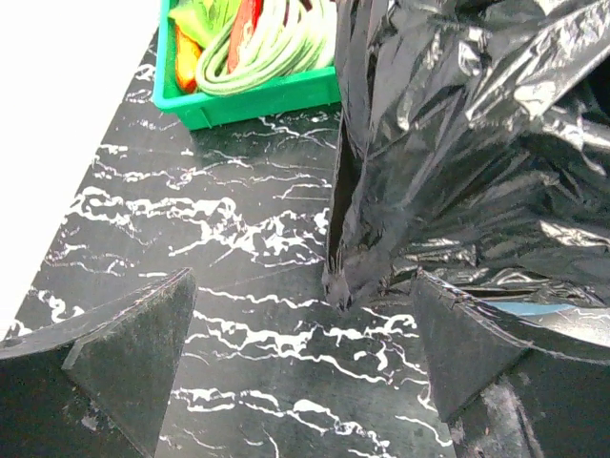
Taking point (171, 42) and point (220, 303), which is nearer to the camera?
point (220, 303)

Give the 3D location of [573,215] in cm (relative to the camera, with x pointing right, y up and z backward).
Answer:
(8.6, 0.6, -11.8)

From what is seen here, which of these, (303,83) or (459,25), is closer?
(459,25)

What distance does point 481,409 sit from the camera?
94mm

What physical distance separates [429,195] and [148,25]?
23.47 inches

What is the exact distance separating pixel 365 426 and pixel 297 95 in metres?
0.35

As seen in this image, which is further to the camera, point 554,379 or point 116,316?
point 116,316

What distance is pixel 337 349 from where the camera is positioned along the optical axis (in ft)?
1.13

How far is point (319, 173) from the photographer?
423 mm

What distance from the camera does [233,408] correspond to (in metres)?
0.34

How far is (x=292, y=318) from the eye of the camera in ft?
1.19

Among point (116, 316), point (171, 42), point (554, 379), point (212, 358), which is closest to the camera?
point (554, 379)

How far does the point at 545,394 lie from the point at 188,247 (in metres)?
0.38

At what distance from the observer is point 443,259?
0.15 m

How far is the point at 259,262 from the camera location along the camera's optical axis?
39.1 cm

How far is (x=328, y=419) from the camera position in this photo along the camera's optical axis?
32.3cm

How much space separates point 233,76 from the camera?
0.40 m

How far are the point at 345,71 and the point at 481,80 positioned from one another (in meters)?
0.07

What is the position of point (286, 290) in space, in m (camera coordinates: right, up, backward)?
(-0.020, -0.058, -0.374)

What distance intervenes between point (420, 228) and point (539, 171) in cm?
3.9

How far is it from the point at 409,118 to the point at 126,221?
40.5 centimetres

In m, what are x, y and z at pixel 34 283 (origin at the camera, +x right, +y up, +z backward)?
(-0.311, -0.059, -0.421)

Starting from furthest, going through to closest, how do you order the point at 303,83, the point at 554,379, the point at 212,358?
the point at 303,83 > the point at 212,358 > the point at 554,379
